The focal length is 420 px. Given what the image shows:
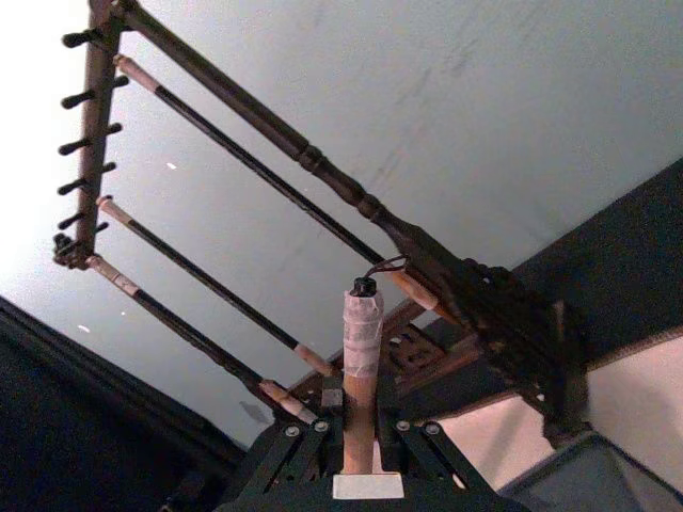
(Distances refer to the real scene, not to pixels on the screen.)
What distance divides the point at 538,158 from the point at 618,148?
0.056m

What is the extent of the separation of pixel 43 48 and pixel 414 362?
0.538 metres

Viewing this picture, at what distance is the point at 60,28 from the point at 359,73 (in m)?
0.349

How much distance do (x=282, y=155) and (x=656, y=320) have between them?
34.7 cm

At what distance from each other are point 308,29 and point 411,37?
0.088 m

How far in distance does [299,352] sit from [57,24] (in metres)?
0.448

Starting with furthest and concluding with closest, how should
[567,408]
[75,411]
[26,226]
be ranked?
1. [75,411]
2. [26,226]
3. [567,408]

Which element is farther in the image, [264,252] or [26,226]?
[26,226]

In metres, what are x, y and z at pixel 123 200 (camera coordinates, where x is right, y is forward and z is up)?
(-0.304, 0.588, 0.079)

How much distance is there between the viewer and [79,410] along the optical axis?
0.936 m

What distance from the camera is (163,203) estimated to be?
560 millimetres

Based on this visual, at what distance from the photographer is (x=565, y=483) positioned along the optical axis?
0.516 feet

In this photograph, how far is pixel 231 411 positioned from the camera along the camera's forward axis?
922 millimetres

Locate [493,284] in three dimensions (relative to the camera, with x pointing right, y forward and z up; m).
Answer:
(0.093, 0.251, -0.017)

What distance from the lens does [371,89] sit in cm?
36.3

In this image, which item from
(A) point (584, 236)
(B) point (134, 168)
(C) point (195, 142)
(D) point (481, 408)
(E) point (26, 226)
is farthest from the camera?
(E) point (26, 226)

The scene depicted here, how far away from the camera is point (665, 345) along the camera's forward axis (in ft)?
0.694

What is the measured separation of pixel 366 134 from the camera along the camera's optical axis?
0.392m

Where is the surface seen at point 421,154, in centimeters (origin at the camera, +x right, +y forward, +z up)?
(7.5, 38.3, 9.3)

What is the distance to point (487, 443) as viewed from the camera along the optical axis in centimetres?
28.1

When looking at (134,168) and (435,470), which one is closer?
(435,470)

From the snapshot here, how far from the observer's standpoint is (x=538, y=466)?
169 mm

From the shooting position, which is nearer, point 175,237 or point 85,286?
point 175,237
